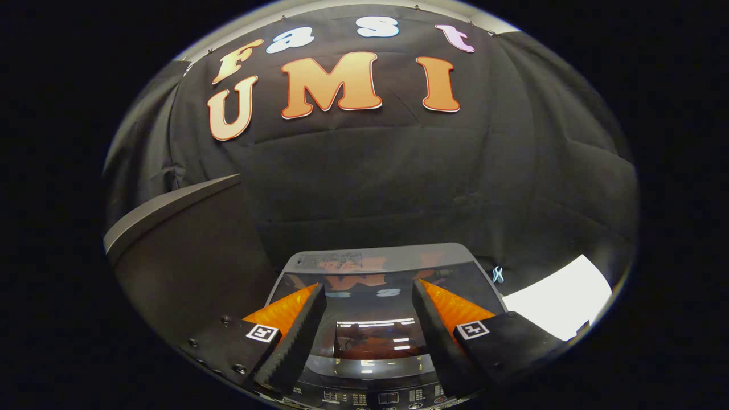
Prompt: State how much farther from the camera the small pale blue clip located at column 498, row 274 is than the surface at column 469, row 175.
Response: Seen from the camera, the small pale blue clip located at column 498, row 274 lies further off than the surface at column 469, row 175 by about 25 cm.

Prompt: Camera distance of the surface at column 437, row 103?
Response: The photo places the surface at column 437, row 103 at a depth of 57 cm.

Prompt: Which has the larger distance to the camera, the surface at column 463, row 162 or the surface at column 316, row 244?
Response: Between the surface at column 463, row 162 and the surface at column 316, row 244, the more distant from the lens is the surface at column 316, row 244.

